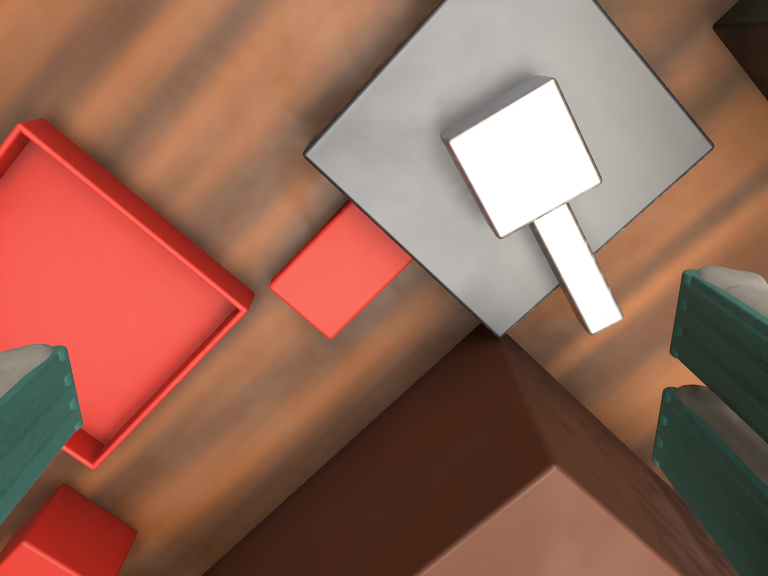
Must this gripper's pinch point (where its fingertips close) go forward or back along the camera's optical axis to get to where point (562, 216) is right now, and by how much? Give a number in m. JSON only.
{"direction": "forward", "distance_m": 0.112}

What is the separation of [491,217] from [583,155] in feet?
0.130

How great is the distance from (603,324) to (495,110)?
9.9 cm

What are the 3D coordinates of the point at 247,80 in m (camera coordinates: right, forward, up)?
(-0.059, 0.270, 0.089)

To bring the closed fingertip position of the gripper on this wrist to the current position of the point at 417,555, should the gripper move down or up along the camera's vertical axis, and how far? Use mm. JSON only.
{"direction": "down", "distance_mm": 77}

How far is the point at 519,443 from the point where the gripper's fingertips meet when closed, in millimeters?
112

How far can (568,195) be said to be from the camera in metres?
0.234

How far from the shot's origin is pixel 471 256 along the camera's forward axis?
0.270 metres

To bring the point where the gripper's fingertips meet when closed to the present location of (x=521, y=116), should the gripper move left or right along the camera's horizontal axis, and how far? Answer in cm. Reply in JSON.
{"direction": "right", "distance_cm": 5.1}

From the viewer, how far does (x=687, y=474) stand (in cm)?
12.3

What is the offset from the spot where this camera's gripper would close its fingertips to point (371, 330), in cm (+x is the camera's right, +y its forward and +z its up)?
(-0.4, 18.5, -0.3)

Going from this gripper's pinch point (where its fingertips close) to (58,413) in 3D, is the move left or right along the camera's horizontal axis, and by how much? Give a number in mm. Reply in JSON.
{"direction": "left", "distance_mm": 60}

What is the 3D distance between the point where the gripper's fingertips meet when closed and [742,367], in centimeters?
6.6

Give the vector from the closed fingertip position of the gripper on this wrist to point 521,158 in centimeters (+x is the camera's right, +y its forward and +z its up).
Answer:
(5.2, 9.9, 6.5)

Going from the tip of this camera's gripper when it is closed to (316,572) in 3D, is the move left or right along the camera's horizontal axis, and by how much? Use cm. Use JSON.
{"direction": "left", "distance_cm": 2.7}

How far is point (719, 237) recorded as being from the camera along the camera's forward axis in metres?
0.302

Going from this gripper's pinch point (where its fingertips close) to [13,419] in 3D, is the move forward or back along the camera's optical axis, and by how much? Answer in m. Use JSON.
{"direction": "back", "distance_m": 0.024}

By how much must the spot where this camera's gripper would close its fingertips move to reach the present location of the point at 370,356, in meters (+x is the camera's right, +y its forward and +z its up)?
(-0.005, 0.190, -0.017)

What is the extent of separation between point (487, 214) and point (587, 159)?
0.041 m

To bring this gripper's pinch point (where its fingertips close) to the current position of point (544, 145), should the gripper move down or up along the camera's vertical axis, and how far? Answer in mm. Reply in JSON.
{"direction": "up", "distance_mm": 70}
